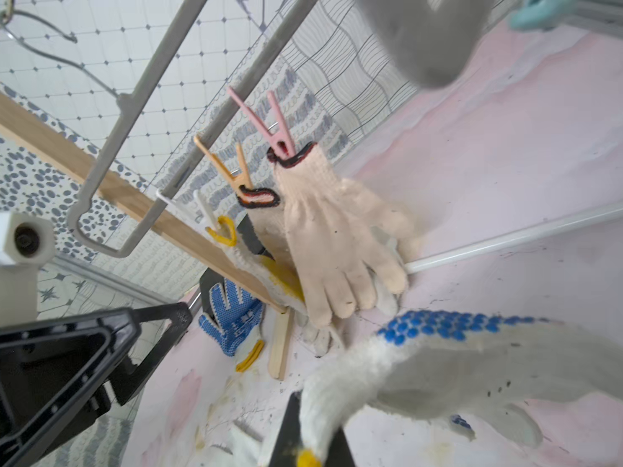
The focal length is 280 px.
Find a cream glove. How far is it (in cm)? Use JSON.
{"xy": [333, 210], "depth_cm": 29.4}
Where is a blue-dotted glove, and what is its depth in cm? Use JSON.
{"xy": [238, 309], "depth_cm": 54.2}
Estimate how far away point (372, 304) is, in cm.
35.9
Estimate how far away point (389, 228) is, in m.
0.31
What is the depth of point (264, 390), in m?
0.45
